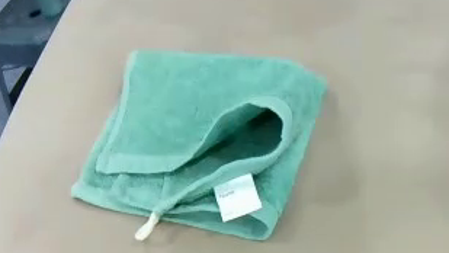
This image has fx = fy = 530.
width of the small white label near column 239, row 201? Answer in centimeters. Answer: Roughly 3.2 cm
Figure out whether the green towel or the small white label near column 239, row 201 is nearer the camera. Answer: The small white label
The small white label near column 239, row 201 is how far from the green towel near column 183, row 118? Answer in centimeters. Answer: Roughly 11.9 cm
